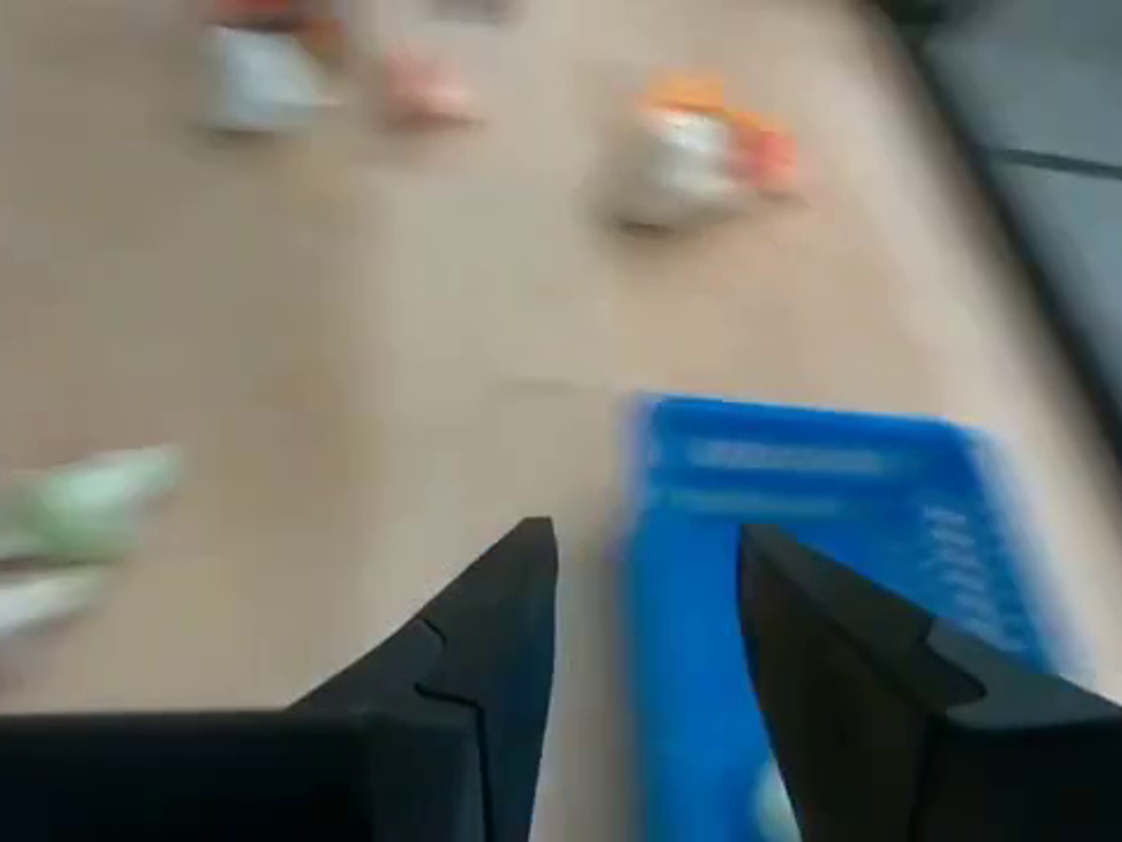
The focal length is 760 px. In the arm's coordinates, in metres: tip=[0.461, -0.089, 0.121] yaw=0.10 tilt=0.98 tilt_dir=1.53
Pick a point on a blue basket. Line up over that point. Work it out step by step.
Blue basket: pixel (870, 482)
Going straight down, the gripper lands at: (526, 741)
Offset right in the picture ~ 0.103 m
Offset up in the picture ~ 0.076 m
Picture right, in the arm's axes = (cos(yaw), sin(yaw)) = (cos(0.10), sin(0.10)) = (0.995, 0.100)
Picture up, in the arm's axes = (-sin(yaw), cos(yaw)) = (-0.100, 0.995)
Move = offset right * picture right + offset up * picture up = 0.103 * (0.995, 0.100) + 0.076 * (-0.100, 0.995) = (0.095, 0.086) m
Target = tip + move = (0.461, -0.089) + (0.095, 0.086) = (0.556, -0.003) m
Distance to move = sqrt(0.095**2 + 0.086**2) = 0.128 m
Lined up to begin with (within 0.02 m)? 0.128 >= 0.02, so no
